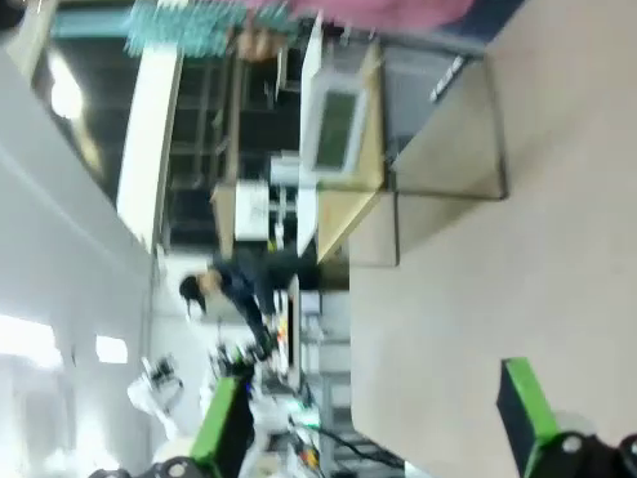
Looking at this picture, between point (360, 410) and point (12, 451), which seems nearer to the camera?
point (360, 410)

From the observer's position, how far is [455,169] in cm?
67.3

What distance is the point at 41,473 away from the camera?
249.5 centimetres

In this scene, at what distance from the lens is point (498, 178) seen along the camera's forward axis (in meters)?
0.555

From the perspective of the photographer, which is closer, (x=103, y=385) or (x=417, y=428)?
(x=417, y=428)

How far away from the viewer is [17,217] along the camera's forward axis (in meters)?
2.499

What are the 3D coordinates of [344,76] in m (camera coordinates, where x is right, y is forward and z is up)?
(0.035, 0.595, 0.214)

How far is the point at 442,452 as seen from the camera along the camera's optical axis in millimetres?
639

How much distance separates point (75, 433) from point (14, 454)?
37.63 inches

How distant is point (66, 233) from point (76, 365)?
104.3cm

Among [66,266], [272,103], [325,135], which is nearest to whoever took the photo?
[325,135]

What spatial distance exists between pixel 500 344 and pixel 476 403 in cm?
9.9

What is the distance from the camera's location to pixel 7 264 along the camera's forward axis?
2385 millimetres

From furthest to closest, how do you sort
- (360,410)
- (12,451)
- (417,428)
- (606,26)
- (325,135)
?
1. (12,451)
2. (360,410)
3. (417,428)
4. (325,135)
5. (606,26)

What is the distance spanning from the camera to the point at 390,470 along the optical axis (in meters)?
2.315

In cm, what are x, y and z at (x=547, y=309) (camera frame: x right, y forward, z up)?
(23.6, 44.2, -7.2)

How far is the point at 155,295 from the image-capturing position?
5.346 metres

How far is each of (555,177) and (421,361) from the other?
0.421 m

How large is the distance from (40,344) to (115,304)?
1608 millimetres

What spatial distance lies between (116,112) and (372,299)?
5.613 meters

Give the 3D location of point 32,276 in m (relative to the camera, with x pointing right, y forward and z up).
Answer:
(-1.881, 2.702, -0.240)

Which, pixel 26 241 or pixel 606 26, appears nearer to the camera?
pixel 606 26

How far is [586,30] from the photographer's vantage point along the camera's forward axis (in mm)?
384
